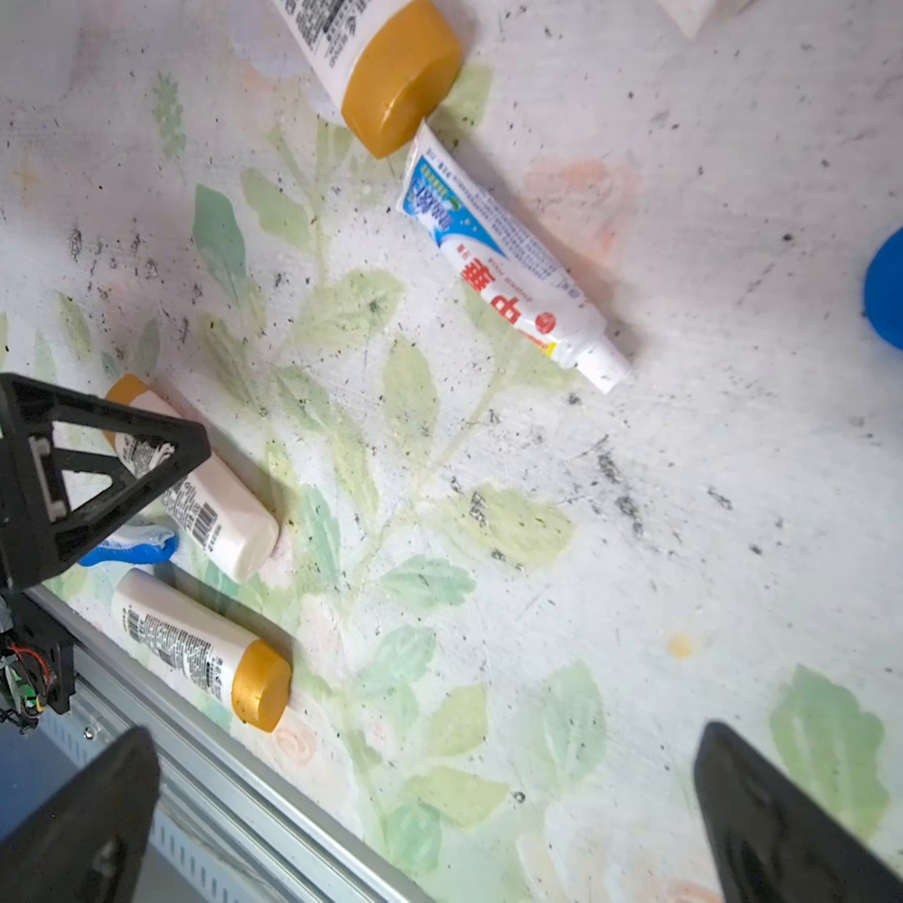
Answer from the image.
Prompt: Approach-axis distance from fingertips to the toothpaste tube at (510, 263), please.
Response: Roughly 118 mm

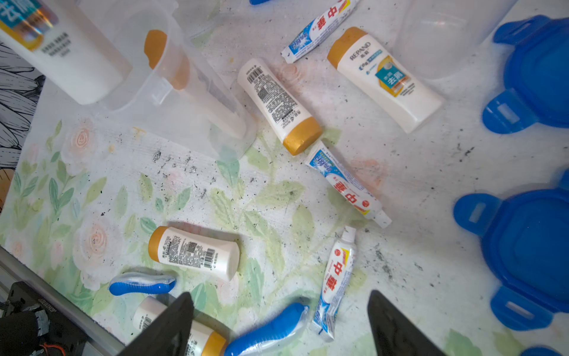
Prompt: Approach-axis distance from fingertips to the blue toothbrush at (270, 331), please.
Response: Roughly 57 mm

